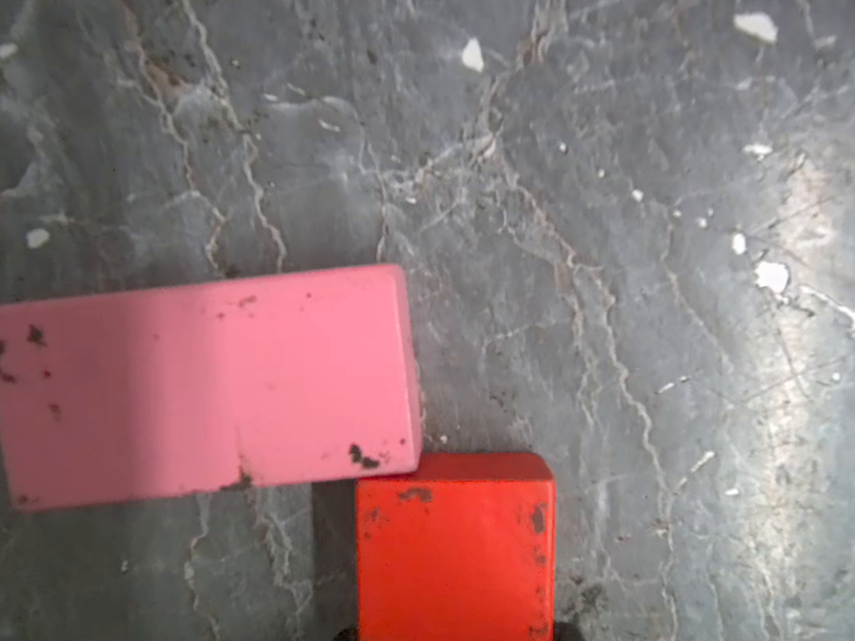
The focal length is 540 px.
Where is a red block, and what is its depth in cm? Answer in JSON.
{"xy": [456, 526], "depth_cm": 7.1}
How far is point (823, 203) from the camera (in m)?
0.084
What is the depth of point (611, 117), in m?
0.082
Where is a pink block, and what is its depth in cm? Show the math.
Pixel: (167, 392)
Endpoints: (189, 286), (211, 490)
Apparent size = √((211 - 189)² + (490 - 286)²) = 205 px
Real size ≈ 2.6 cm
Depth = focal length · real size / apparent size = 540 · 2.6 / 205 = 6.8 cm
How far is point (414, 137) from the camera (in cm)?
8.3
